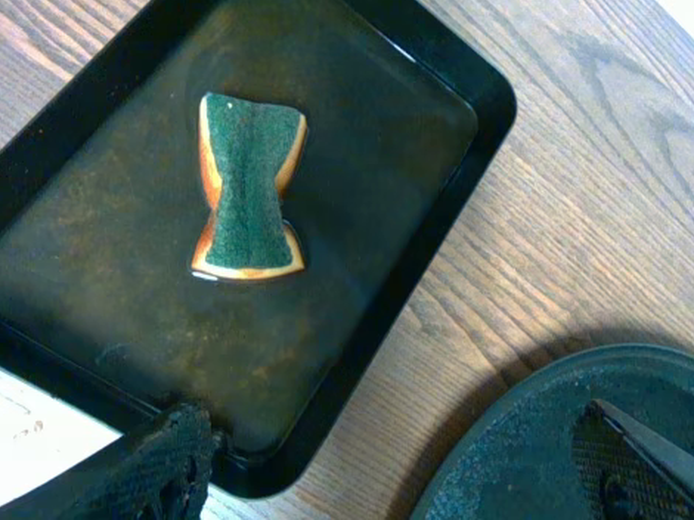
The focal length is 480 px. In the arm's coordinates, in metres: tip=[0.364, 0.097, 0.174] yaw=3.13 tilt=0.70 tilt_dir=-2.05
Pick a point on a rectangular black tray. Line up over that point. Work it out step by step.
Rectangular black tray: at (59, 288)
Where the gripper would land: (274, 363)
Error right in the picture ~ -0.105 m
Error up in the picture ~ 0.036 m
Picture right, in the arm's axes = (cos(yaw), sin(yaw)) = (cos(3.13), sin(3.13)) = (-1.000, 0.012)
Picture up, in the arm's axes = (-sin(yaw), cos(yaw)) = (-0.012, -1.000)
Move = error right * picture right + error up * picture up = -0.105 * (-1.000, 0.012) + 0.036 * (-0.012, -1.000) = (0.105, -0.037) m
Target = tip + move = (0.364, 0.097) + (0.105, -0.037) = (0.469, 0.060) m
Length of the move = sqrt(0.105**2 + (-0.037)**2) = 0.111 m
Lined up before moving (within 0.02 m)? 0.111 >= 0.02, so no
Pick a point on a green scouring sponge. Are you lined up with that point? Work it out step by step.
Green scouring sponge: at (253, 133)
Where the gripper would land: (274, 363)
Error right in the picture ~ -0.021 m
Error up in the picture ~ 0.116 m
Picture right, in the arm's axes = (cos(yaw), sin(yaw)) = (cos(3.13), sin(3.13)) = (-1.000, 0.012)
Picture up, in the arm's axes = (-sin(yaw), cos(yaw)) = (-0.012, -1.000)
Move = error right * picture right + error up * picture up = -0.021 * (-1.000, 0.012) + 0.116 * (-0.012, -1.000) = (0.020, -0.116) m
Target = tip + move = (0.364, 0.097) + (0.020, -0.116) = (0.384, -0.019) m
Length of the move = sqrt(0.020**2 + (-0.116)**2) = 0.118 m
Lined up (within 0.02 m)? 0.118 >= 0.02, so no
